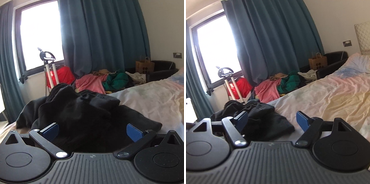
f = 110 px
| closer to viewer the point at (x=356, y=56) vs the bed sheet at pixel (x=340, y=99) | the bed sheet at pixel (x=340, y=99) |
| the point at (x=335, y=53) depth | 1.47 metres |
| viewer distance to the point at (x=278, y=40) | 1.62 metres |
| farther from viewpoint the point at (x=269, y=124) vs the point at (x=260, y=9) | the point at (x=260, y=9) |
